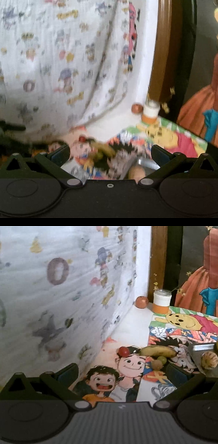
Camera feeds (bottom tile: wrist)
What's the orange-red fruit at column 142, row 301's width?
Around 6.5 cm.
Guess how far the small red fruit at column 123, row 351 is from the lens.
Around 36.7 cm.
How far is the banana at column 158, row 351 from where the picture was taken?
Around 36.8 cm.
